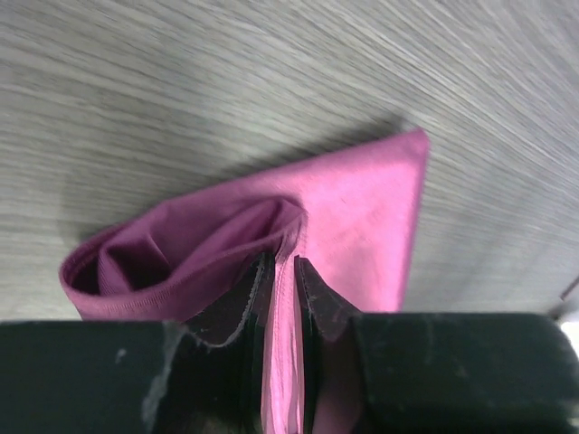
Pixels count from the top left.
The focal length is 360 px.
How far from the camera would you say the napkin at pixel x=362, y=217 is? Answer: 6.9 inches
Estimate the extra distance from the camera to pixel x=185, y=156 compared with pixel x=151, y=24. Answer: 1.0 inches
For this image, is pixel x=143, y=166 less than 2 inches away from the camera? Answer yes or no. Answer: no
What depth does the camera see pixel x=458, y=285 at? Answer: 11.3 inches
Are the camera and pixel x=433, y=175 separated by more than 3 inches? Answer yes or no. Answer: yes
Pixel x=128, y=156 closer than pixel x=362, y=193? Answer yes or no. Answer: yes
